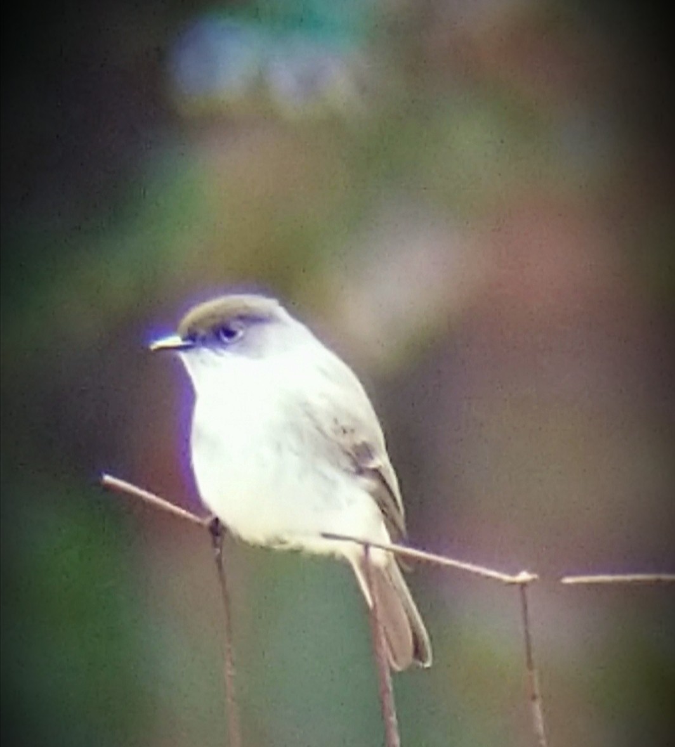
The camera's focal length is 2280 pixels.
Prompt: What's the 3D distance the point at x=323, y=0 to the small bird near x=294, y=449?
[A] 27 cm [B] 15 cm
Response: B

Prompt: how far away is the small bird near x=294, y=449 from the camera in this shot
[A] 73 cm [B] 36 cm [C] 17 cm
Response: A

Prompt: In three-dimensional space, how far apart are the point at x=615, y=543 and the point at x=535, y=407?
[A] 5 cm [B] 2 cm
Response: A

